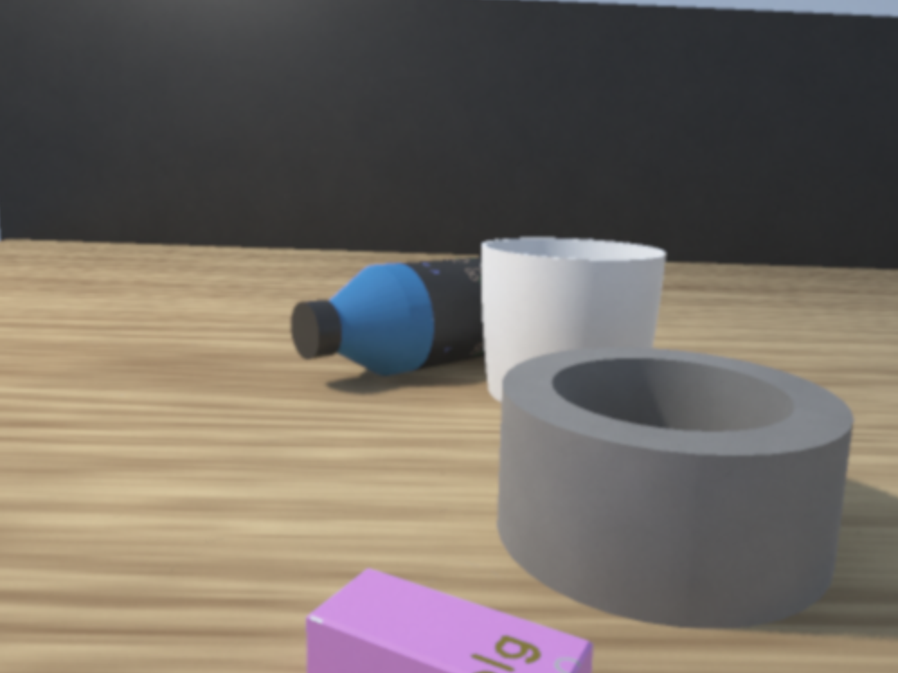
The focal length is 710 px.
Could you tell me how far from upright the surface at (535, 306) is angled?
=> 3°
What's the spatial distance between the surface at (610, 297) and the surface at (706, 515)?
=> 15.8 cm
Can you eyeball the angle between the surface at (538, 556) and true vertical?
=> 0°
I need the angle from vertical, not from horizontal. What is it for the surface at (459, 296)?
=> 29°
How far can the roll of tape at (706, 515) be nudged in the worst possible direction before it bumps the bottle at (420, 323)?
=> 12.0 cm
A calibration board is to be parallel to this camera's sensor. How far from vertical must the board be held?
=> 14°
